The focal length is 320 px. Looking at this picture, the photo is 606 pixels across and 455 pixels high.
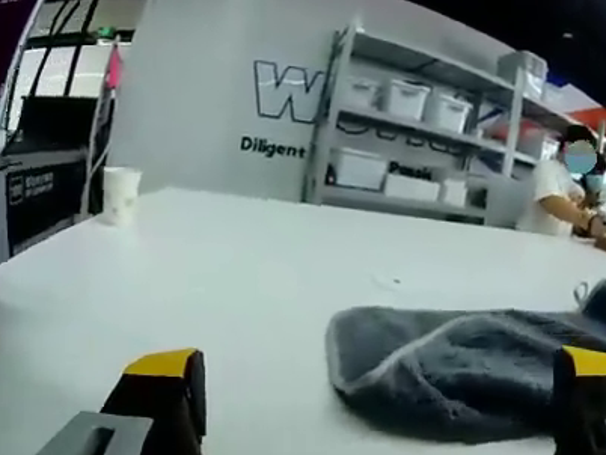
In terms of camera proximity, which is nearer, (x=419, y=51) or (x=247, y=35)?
(x=419, y=51)

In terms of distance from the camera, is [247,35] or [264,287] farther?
[247,35]

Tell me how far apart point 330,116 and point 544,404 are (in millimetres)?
1957

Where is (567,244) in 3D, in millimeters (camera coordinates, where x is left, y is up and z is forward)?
(-975, -79, 894)

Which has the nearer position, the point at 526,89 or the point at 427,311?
the point at 427,311

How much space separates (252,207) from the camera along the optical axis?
2.692ft

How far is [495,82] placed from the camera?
205.4cm

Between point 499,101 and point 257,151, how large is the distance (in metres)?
2.430

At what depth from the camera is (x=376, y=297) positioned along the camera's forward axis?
34.7 centimetres

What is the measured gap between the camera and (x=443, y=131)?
203.1 centimetres

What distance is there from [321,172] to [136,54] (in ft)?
5.973

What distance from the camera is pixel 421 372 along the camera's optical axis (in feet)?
0.562

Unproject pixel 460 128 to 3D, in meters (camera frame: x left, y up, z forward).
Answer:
(-1.149, 0.743, 2.089)

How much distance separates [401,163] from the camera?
107.35 inches

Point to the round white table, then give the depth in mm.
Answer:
(189, 288), 308 mm

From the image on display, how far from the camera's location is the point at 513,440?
128 mm

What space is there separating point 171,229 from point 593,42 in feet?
12.593

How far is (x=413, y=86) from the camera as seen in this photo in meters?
1.918
